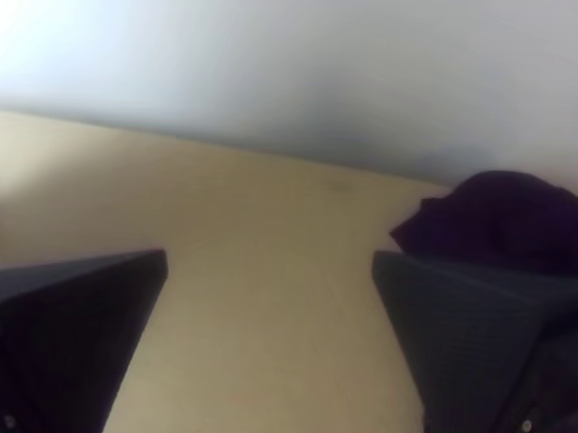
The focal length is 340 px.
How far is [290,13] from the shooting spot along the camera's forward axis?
1.326 feet

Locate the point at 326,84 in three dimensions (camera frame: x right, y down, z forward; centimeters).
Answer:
(5.7, -19.6, 48.0)

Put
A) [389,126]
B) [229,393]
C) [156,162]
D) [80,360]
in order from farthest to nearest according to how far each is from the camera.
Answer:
[389,126]
[156,162]
[229,393]
[80,360]

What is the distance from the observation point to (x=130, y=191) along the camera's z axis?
395 mm

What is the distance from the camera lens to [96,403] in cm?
6.6

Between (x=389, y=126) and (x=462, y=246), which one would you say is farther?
(x=389, y=126)

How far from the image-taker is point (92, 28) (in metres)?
0.44

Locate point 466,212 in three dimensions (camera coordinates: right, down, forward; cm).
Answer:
(17.8, 0.1, 31.2)

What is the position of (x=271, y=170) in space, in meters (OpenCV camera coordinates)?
(-0.023, -0.060, 0.448)

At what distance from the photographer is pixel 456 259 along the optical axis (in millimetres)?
281

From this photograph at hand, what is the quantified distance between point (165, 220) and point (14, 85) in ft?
1.94

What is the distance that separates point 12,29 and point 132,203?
20.22 inches

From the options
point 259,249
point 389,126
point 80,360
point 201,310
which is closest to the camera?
point 80,360

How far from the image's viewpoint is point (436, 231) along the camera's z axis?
1.072 ft

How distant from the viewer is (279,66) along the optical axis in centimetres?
46.8

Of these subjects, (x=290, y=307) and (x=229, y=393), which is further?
(x=290, y=307)

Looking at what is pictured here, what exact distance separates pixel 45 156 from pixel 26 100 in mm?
339

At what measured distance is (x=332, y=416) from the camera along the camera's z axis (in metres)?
0.27

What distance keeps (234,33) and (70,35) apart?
0.32 meters

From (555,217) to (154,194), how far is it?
0.44 m

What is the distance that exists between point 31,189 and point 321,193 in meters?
0.40

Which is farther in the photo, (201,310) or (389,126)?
(389,126)

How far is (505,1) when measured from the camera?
0.33 m
